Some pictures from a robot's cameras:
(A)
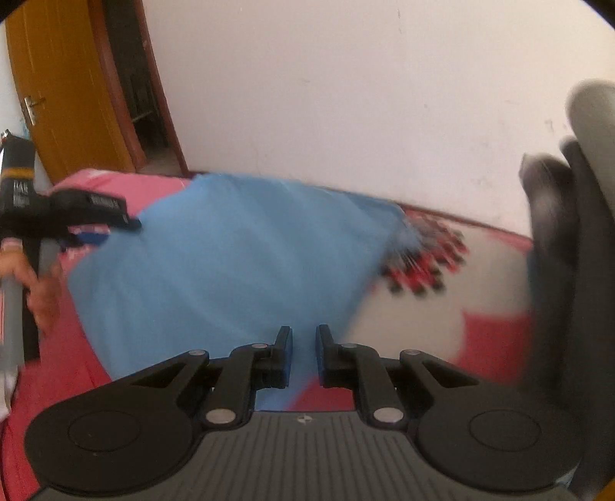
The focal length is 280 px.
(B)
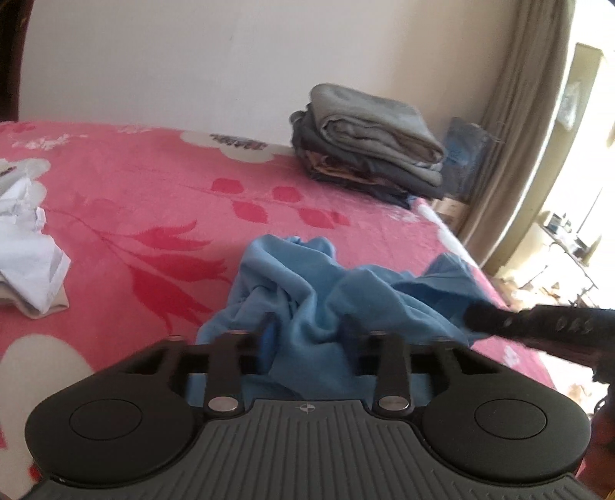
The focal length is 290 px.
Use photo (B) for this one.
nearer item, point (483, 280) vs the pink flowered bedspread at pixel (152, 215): the pink flowered bedspread at pixel (152, 215)
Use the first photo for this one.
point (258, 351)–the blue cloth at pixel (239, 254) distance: 16.2 centimeters
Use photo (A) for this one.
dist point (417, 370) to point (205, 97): 146.6 centimeters
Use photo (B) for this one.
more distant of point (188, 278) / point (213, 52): point (213, 52)
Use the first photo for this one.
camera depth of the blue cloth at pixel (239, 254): 24.4 centimeters
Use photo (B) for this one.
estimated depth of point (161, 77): 100.4 centimeters
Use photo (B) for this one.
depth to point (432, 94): 122.7 centimeters
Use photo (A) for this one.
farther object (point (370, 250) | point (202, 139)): point (202, 139)
